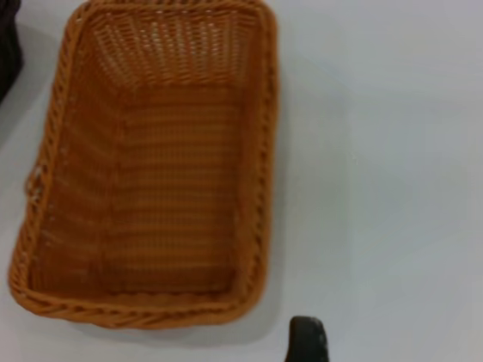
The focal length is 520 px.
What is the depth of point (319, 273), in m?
0.449
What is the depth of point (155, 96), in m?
0.543
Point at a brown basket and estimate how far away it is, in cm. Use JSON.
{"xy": [147, 225], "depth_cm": 48.7}
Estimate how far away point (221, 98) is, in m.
0.533
